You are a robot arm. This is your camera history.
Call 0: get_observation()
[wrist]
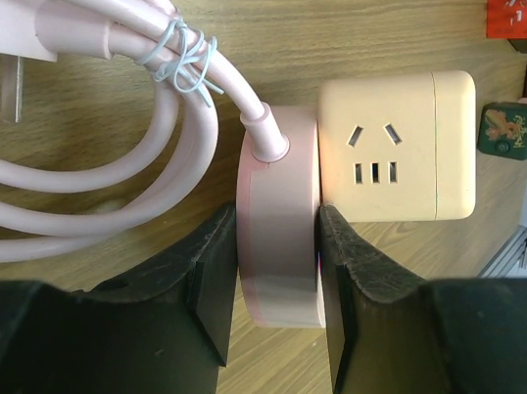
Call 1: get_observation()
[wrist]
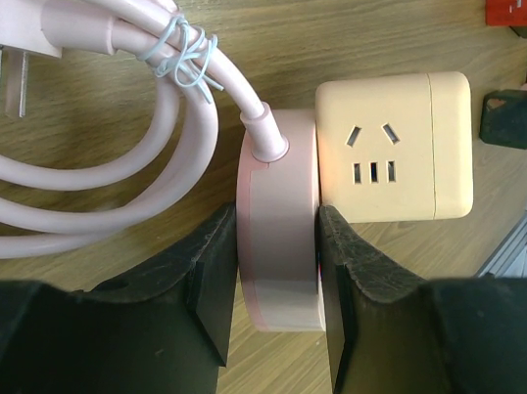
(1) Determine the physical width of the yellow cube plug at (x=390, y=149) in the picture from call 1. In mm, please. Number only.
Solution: 57
